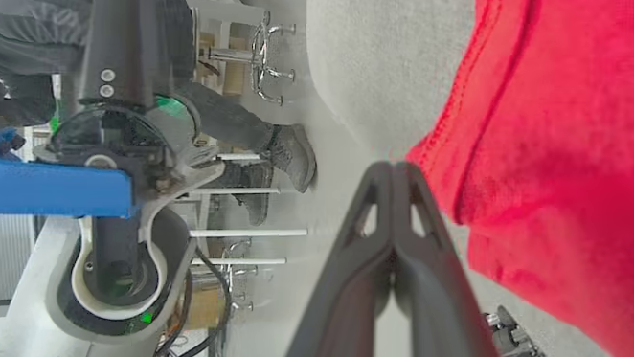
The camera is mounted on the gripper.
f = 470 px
**Question:** closer one? the surface at column 397, row 69 / the surface at column 488, row 227
**Answer:** The surface at column 488, row 227, by the look of it.

**Question:** The surface at column 560, row 139 is how far from the camera? (in inches)
**Answer:** Estimated at 4.8 in.

**Question:** How far does the camera sit from the surface at column 561, row 142? (in inches)
**Answer:** Maybe 4.8 in.

